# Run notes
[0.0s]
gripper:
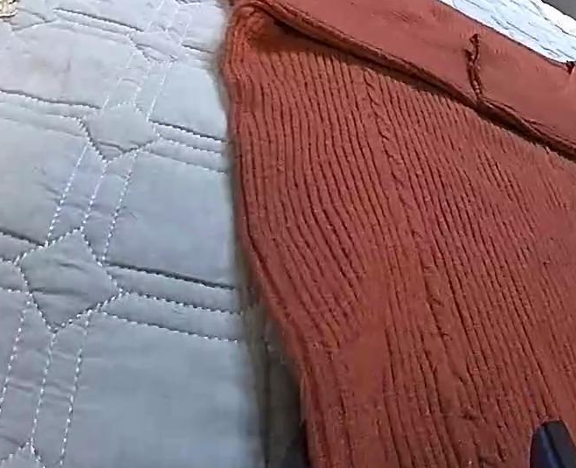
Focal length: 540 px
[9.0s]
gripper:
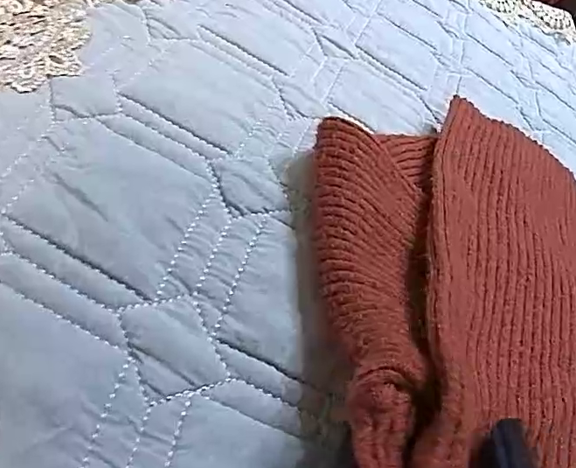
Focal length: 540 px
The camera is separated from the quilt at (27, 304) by 11.3 cm.
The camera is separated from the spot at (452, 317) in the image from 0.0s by 15.6 cm.
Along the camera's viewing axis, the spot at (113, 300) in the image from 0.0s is 13.1 cm out.
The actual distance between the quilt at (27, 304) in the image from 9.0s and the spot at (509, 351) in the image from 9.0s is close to 12.7 cm.
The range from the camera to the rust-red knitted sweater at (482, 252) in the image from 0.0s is 18.3 cm.
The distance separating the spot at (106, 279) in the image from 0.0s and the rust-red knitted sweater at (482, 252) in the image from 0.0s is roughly 12.7 cm.
